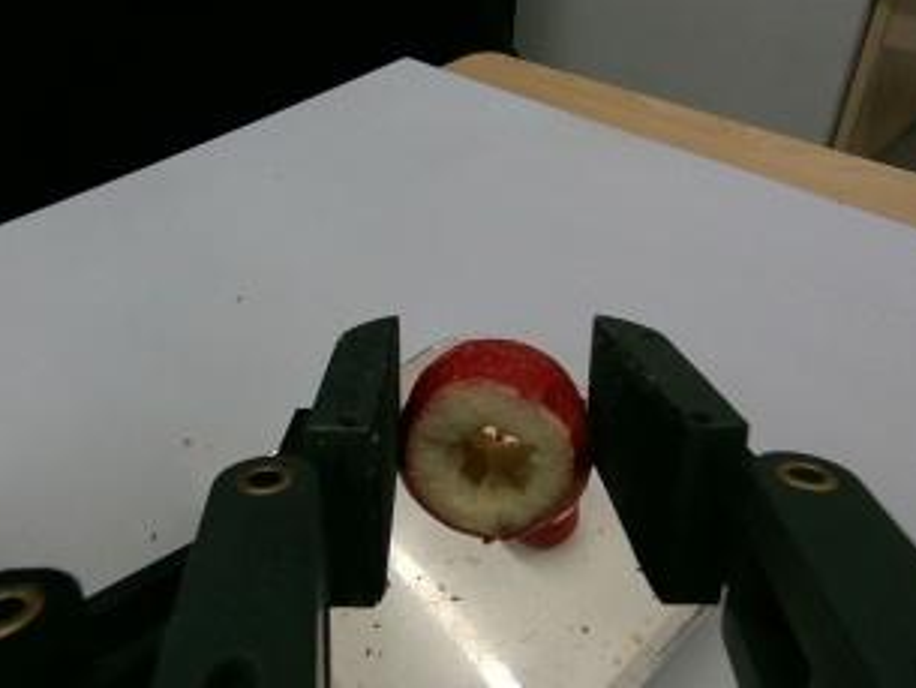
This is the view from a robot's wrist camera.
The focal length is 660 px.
To grasp the red cored fruit at (x=497, y=455), what opening width is needed?
(A) 2 cm (B) 5 cm
-> A
